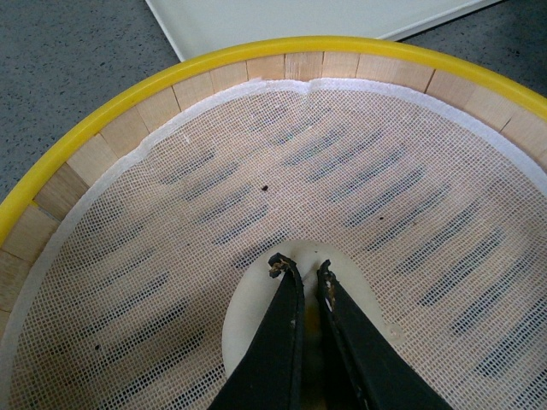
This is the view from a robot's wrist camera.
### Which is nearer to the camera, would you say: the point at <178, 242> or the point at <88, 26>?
the point at <178, 242>

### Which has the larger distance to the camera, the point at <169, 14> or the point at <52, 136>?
the point at <169, 14>

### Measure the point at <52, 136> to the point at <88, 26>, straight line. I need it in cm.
11.7 cm

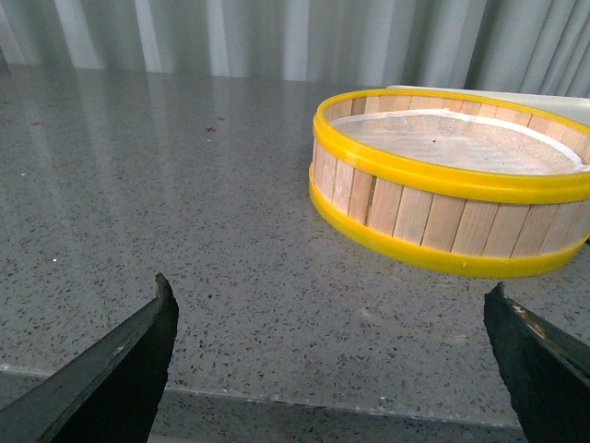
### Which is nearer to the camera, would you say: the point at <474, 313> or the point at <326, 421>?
the point at <326, 421>

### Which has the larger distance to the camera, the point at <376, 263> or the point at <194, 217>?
the point at <194, 217>

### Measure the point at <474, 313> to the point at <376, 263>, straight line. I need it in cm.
6.3 cm

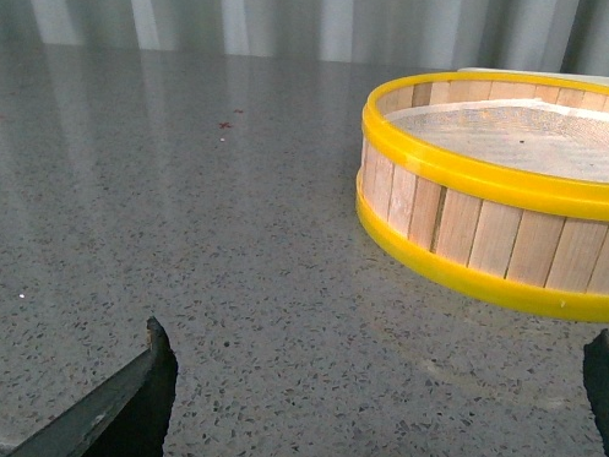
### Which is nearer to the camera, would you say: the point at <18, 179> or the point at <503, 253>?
the point at <503, 253>

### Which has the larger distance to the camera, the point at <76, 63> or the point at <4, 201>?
the point at <76, 63>

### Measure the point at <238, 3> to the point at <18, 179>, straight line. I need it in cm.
50.2 cm

